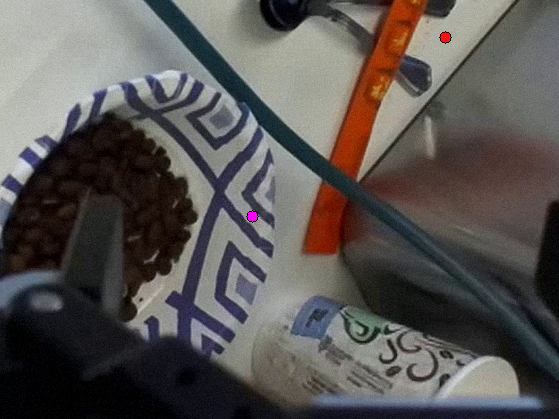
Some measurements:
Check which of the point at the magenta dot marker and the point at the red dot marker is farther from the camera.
the point at the red dot marker

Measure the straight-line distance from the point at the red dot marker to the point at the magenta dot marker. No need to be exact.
19 cm

